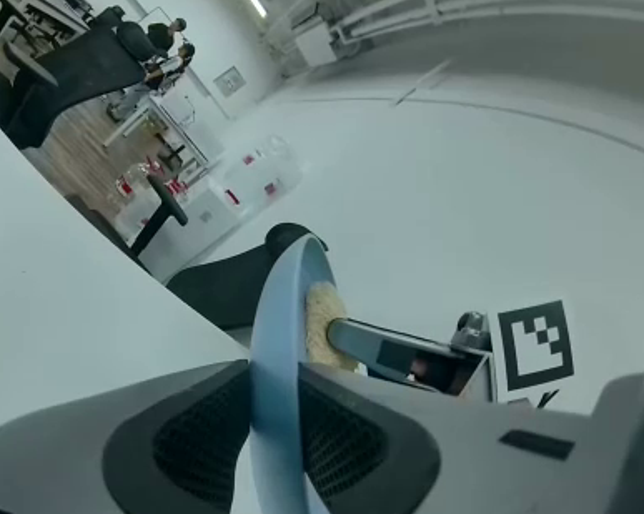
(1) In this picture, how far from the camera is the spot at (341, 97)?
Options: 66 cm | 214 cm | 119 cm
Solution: 214 cm
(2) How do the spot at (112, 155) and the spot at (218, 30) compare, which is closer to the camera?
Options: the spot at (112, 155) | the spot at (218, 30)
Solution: the spot at (112, 155)
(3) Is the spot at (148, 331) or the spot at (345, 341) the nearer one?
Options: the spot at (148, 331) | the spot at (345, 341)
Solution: the spot at (345, 341)
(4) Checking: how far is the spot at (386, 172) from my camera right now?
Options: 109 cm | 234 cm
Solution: 109 cm
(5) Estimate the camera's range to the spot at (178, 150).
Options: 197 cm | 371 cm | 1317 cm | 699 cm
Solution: 371 cm
